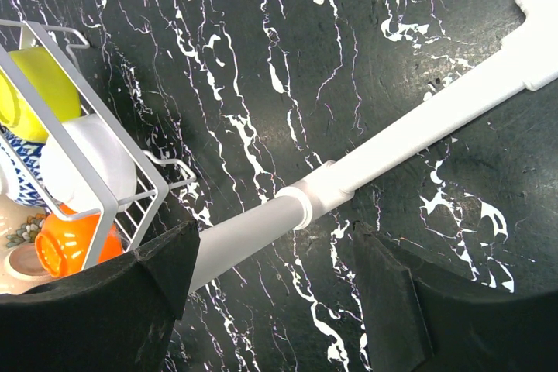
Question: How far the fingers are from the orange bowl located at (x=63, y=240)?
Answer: 337 millimetres

